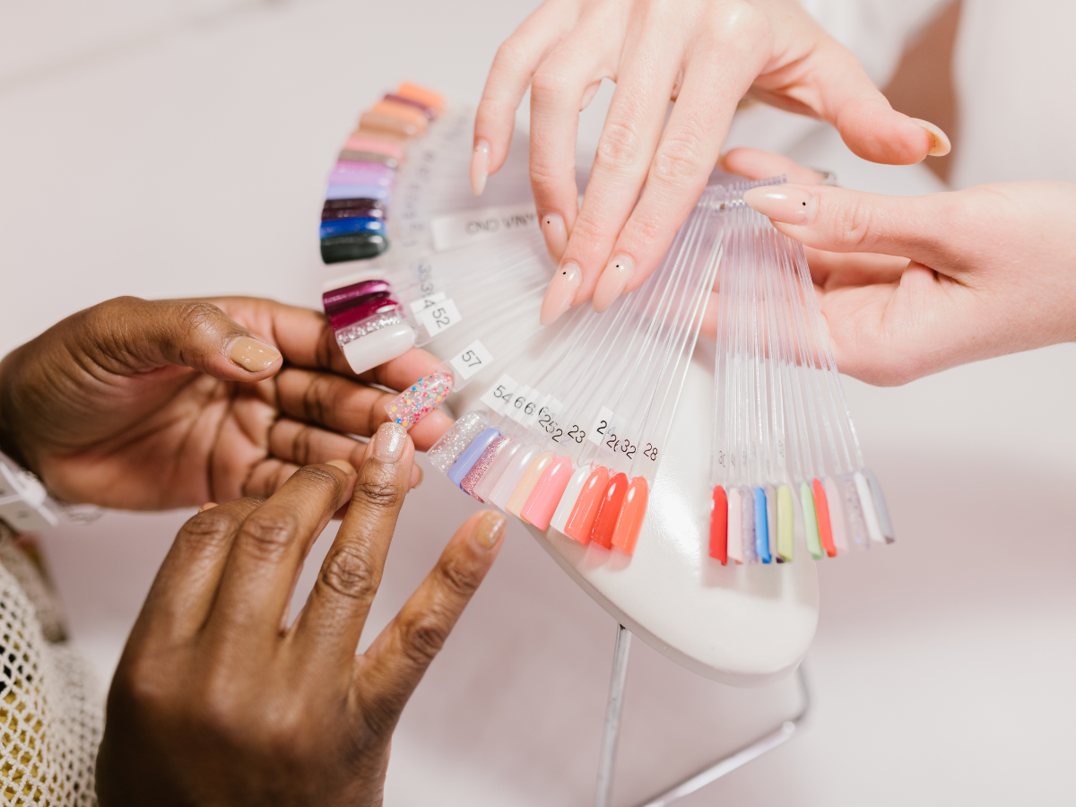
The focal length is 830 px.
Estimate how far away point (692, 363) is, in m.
0.314
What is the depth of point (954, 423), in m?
0.435
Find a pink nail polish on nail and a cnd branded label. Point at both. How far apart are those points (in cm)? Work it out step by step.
Pink nail polish on nail: at (547, 493), depth ≈ 27.9 cm
Cnd branded label: at (482, 225), depth ≈ 36.2 cm
Gap across the image ≈ 11.2 cm
Depth gap = 36.2 - 27.9 = 8.3 cm
Straight-line distance = √(gap across the image² + depth gap²) = √(11.2² + 8.3²) = 13.9 cm
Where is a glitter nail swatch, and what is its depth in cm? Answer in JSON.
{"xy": [420, 399], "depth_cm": 29.7}
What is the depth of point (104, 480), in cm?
37.0
